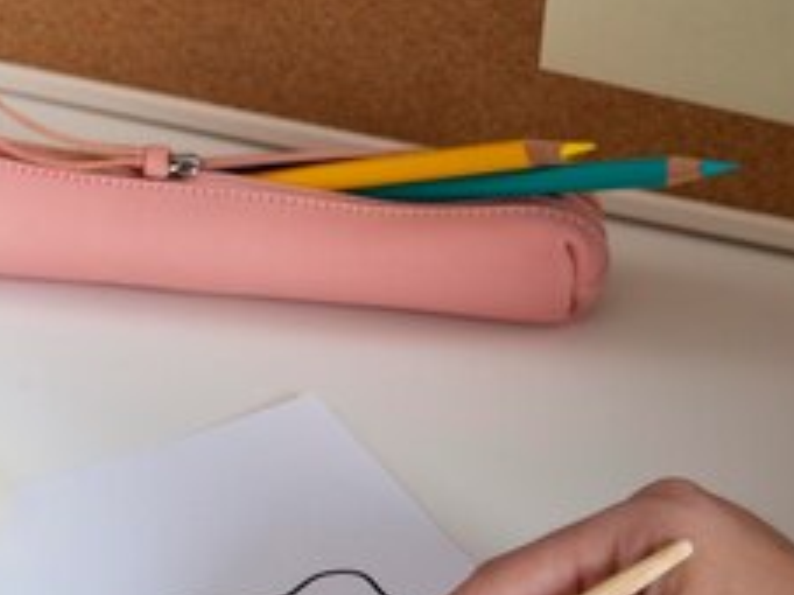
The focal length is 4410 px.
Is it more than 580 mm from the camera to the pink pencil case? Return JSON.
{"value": true}
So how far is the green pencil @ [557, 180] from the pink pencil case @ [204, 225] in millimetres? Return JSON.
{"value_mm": 88}
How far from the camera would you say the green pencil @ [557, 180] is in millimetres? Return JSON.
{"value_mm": 1088}
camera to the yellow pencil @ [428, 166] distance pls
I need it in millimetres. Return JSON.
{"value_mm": 1099}
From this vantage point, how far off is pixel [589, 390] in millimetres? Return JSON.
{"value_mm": 1087}
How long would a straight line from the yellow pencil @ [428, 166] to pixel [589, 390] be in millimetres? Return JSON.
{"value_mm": 69}
